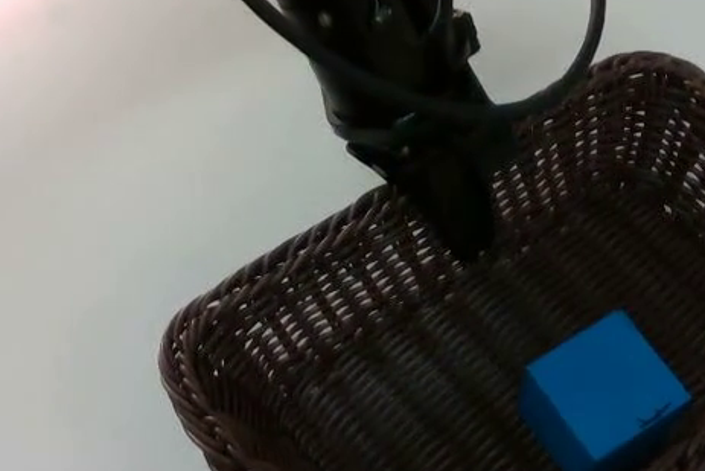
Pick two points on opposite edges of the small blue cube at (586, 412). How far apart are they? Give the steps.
Physical size: about 6.5 cm
Edges: (544, 445), (659, 358)
Size in the image = sqrt((659 - 544)^2 + (445 - 358)^2) = 144 px
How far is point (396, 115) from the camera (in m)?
0.364
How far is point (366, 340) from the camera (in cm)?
45.8
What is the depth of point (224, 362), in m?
0.420
